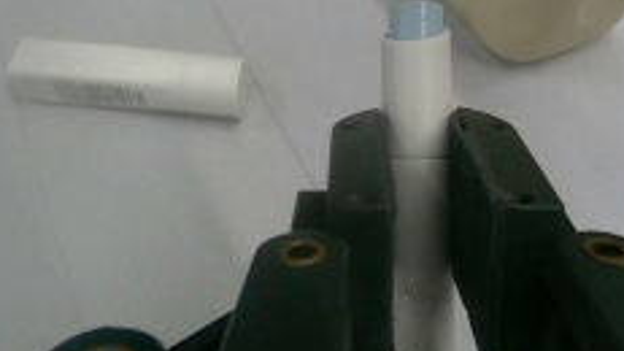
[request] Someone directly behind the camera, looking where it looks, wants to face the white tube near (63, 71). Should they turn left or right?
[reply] left
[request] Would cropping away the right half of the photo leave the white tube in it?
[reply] yes
